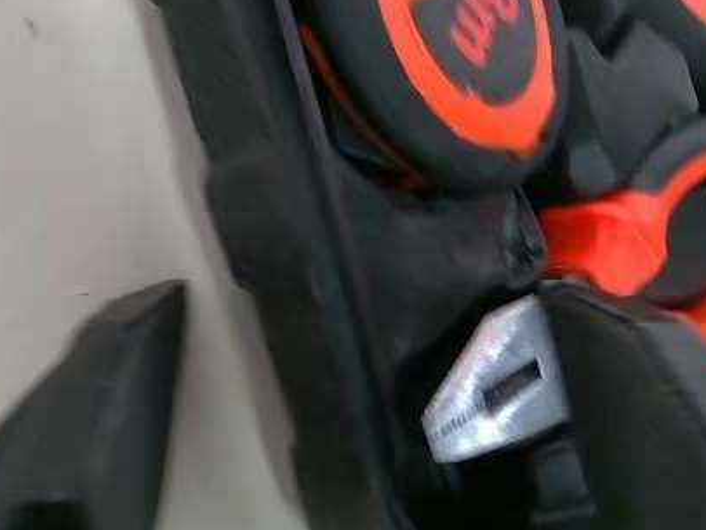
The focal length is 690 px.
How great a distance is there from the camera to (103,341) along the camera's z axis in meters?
0.083

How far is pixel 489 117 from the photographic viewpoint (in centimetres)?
10.6

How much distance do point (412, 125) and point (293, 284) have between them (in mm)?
28

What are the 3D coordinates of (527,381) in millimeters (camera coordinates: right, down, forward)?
(27, 18, 106)

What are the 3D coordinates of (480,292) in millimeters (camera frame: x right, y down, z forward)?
(20, 4, 109)

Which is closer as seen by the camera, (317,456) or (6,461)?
(6,461)

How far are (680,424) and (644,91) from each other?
9.6cm

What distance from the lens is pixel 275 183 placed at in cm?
9.1

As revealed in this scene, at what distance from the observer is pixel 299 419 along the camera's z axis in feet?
0.319

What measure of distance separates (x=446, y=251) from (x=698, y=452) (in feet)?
0.156

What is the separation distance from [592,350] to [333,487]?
40mm

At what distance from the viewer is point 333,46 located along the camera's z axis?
0.093m

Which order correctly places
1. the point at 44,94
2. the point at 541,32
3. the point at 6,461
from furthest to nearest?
the point at 541,32
the point at 44,94
the point at 6,461

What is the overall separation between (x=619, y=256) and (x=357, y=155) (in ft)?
0.195

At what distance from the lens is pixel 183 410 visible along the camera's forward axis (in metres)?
0.098

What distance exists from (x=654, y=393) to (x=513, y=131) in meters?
0.050

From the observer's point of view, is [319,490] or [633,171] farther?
[633,171]

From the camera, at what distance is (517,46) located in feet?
0.368

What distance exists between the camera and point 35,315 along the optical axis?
0.086m

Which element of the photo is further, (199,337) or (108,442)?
(199,337)

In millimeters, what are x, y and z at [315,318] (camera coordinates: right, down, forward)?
(-5, 7, 91)

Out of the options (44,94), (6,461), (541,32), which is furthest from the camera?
(541,32)

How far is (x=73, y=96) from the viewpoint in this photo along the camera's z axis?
94 mm
